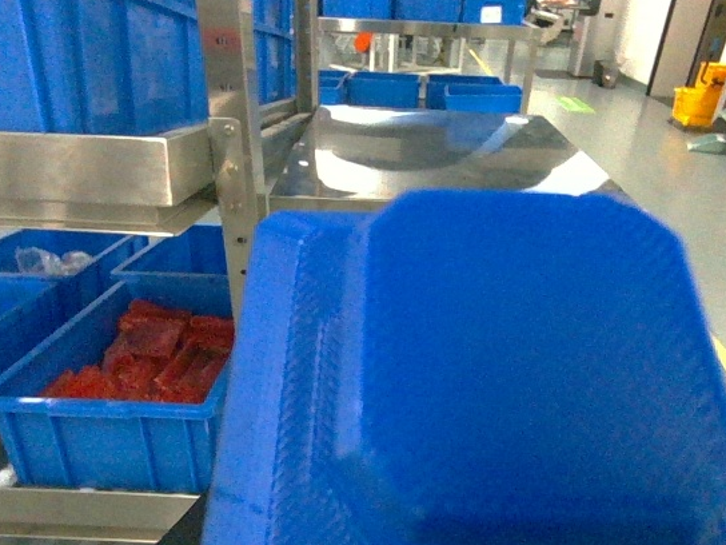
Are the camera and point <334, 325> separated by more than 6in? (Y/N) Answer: N
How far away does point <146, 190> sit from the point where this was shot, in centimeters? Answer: about 55.7cm
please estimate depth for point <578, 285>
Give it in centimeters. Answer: about 6.3cm
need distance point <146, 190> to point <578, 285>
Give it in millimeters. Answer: about 558mm
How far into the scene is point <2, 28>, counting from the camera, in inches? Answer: about 20.2in
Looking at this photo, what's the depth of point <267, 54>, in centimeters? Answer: about 110.3cm
